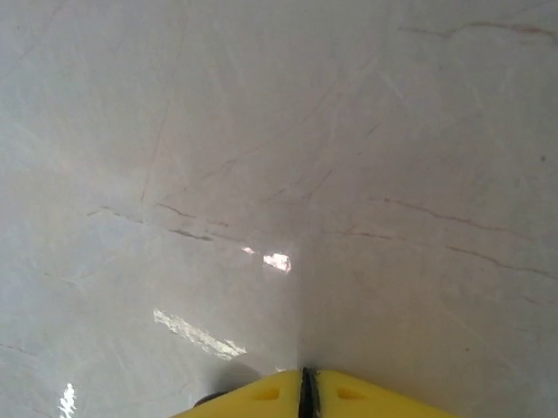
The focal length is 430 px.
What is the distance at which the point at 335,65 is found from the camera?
0.215ft

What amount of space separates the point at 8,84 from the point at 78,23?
0.03 m

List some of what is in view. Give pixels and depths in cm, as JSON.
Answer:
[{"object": "bench", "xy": [418, 129], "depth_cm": 6.4}]

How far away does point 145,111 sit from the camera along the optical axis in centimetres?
8.3

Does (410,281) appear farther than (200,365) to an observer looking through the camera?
No

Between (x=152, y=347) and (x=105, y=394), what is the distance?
31mm

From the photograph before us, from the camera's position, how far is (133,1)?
7.6 centimetres

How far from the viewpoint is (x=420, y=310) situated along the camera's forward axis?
0.241 ft

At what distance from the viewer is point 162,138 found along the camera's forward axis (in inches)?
3.28

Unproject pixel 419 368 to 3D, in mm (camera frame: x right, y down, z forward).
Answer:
(26, 30, 78)

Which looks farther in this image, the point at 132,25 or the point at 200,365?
the point at 200,365

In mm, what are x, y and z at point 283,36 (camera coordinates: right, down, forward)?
(1, -26, 67)

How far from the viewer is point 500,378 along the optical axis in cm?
7.2

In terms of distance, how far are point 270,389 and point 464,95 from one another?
5.9cm

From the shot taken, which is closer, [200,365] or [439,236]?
[439,236]

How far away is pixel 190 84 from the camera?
7.7cm

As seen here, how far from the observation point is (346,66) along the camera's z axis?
6.5 centimetres

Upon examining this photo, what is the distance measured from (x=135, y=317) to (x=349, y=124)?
71 millimetres
